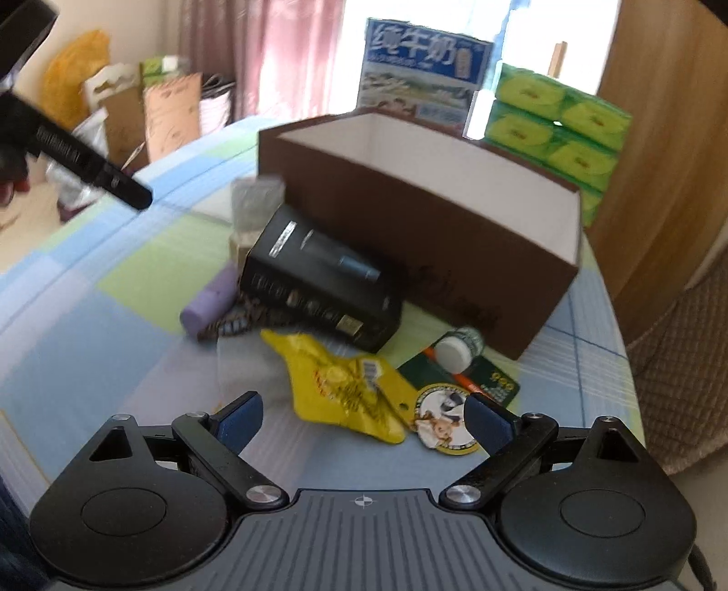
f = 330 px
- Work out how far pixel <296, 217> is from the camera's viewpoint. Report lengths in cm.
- 28.3 centimeters
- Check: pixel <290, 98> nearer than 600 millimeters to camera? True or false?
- false
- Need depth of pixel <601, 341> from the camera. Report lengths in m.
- 0.344 meters
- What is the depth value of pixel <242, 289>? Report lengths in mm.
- 265 millimeters
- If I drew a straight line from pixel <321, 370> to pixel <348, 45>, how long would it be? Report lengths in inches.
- 63.4 inches
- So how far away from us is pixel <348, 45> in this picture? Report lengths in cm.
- 121.0 centimeters
